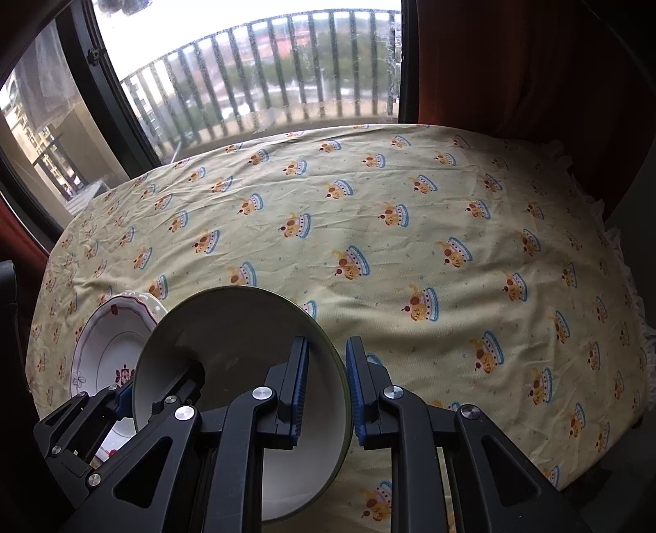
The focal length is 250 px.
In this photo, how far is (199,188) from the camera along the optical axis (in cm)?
35.0

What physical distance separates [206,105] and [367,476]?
30.20 inches

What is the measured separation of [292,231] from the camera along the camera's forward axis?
0.926 ft

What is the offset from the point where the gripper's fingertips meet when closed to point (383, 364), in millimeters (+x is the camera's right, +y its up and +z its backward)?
(48, -35, -75)

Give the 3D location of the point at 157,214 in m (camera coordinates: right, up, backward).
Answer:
(-0.278, 0.110, -0.337)

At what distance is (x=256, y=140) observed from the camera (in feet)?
1.322

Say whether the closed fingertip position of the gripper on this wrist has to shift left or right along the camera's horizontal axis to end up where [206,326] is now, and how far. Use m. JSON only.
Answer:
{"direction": "left", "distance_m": 0.073}

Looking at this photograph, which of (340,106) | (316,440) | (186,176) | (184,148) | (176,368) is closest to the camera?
(316,440)

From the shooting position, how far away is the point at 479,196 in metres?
0.288

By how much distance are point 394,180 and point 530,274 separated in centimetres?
21.4

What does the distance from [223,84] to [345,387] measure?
26.46 inches

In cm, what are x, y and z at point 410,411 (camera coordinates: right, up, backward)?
(2.7, -4.1, -6.9)

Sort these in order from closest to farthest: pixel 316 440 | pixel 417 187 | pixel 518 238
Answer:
pixel 316 440 < pixel 518 238 < pixel 417 187

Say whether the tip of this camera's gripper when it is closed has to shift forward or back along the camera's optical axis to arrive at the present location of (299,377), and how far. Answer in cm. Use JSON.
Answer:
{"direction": "back", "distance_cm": 3.9}

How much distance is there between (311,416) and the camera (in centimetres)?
11.8

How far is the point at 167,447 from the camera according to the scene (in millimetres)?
52

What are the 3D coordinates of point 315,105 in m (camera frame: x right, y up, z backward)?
(-0.027, 0.434, -0.513)

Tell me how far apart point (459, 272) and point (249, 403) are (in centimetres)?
23.6

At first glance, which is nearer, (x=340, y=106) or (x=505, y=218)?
(x=505, y=218)

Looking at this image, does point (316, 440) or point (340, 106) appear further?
point (340, 106)

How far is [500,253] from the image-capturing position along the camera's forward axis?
0.790ft

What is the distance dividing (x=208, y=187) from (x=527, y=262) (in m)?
0.459

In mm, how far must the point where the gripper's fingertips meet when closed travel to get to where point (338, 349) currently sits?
83

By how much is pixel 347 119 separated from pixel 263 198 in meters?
0.402

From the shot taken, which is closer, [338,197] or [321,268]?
[321,268]

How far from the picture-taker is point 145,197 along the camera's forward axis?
0.370 m

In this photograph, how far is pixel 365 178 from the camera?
0.319 meters
